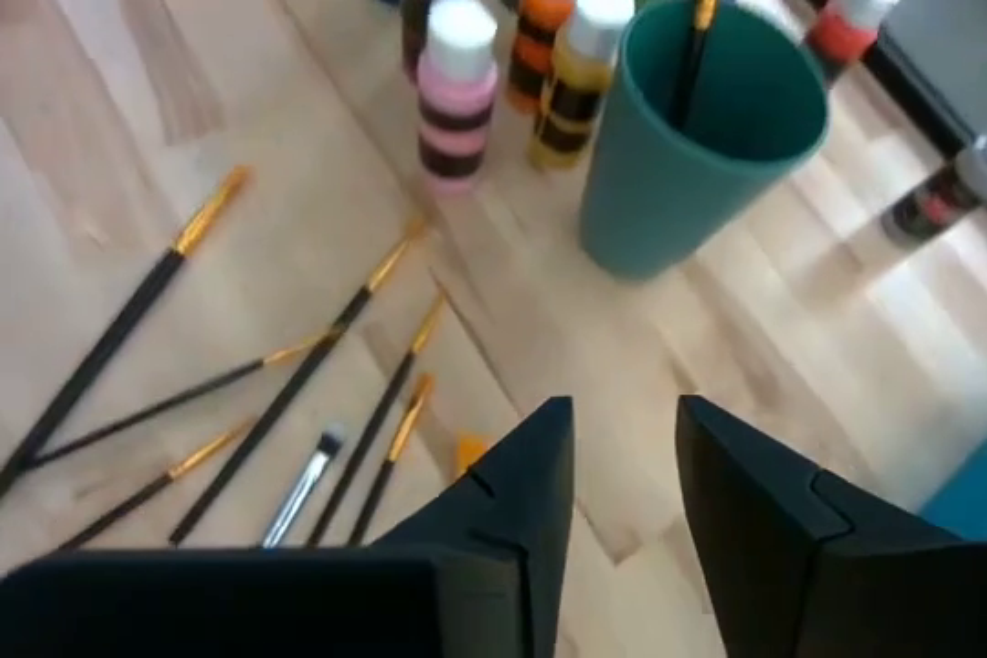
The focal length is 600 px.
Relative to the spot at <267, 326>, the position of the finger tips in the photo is lower.
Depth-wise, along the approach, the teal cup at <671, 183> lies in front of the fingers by 13.0 centimetres.
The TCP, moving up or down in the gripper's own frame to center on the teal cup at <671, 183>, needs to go 2.6 centimetres up.
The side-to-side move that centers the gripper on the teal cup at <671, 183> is 2.3 centimetres right.
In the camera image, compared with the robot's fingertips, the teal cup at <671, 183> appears higher.
